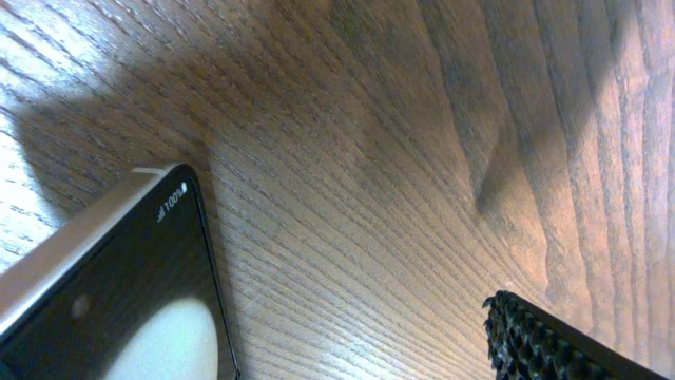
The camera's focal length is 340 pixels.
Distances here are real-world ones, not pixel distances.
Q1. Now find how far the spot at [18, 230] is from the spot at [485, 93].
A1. Approximately 11.5 cm

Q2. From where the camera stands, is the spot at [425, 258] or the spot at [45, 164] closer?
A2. The spot at [45, 164]

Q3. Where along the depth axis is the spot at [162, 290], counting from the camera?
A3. Approximately 7.0 cm

